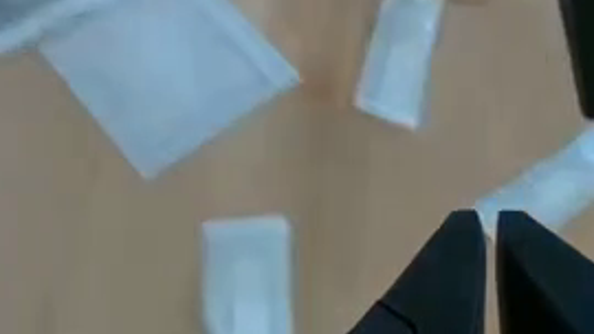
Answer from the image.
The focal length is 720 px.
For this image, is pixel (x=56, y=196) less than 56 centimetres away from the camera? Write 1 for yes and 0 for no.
1
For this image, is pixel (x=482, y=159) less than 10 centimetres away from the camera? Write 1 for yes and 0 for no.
0
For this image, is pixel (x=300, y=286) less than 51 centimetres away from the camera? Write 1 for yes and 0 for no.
1
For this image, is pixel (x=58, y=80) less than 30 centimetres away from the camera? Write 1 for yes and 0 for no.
1
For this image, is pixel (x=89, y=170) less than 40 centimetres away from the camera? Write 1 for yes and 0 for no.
1
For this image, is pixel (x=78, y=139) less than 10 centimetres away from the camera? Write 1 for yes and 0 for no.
0
